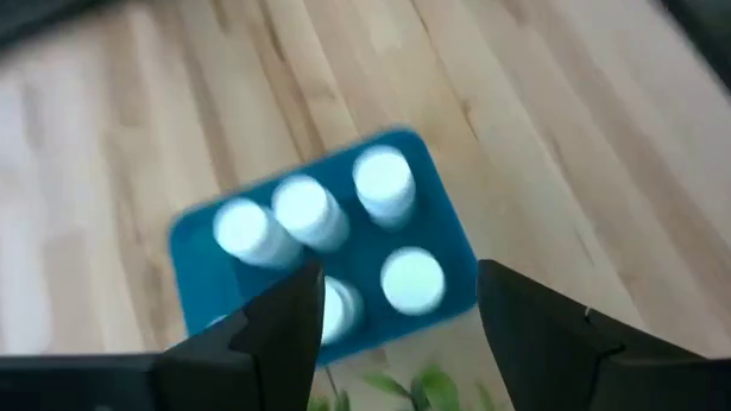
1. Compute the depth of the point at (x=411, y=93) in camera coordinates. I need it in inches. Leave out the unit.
13.1
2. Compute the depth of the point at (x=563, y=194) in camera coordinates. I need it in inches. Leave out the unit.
11.5
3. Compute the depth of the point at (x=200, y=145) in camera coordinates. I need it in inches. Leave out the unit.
13.7
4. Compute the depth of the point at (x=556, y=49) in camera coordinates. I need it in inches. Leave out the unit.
12.7
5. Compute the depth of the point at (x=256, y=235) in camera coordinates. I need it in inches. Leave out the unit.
9.6
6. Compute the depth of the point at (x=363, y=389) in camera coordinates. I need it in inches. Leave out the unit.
11.1
